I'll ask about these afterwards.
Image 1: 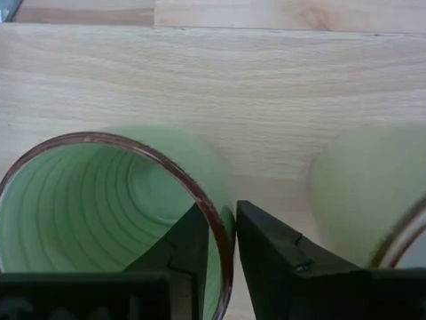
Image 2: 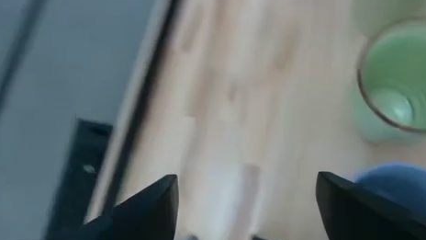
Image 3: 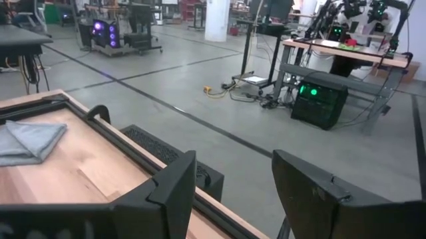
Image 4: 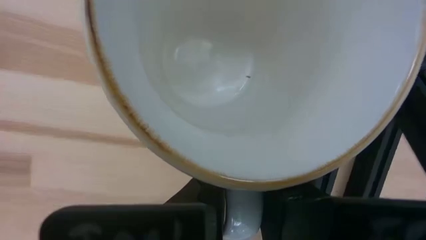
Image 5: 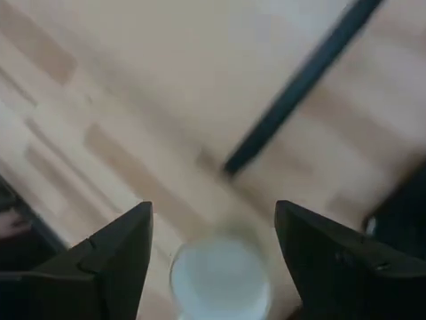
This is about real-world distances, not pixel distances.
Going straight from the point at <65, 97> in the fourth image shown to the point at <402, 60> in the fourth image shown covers 20 cm.
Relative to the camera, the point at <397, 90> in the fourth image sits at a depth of 7 cm.
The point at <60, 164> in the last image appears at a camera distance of 43 cm.
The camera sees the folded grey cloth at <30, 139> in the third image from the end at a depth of 52 cm.
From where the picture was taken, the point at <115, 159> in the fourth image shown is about 18 cm away.
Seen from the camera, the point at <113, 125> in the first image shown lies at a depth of 19 cm.
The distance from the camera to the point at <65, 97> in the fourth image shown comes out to 16 cm.
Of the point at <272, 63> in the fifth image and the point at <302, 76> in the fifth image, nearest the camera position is the point at <302, 76> in the fifth image.
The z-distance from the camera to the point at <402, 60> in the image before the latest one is 7 cm.
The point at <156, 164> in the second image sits 51 cm from the camera.
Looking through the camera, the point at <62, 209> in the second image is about 82 cm away.
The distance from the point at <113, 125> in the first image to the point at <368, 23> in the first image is 27 cm.
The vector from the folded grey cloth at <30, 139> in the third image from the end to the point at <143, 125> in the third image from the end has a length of 177 cm.
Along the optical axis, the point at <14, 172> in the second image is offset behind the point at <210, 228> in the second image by 115 cm.
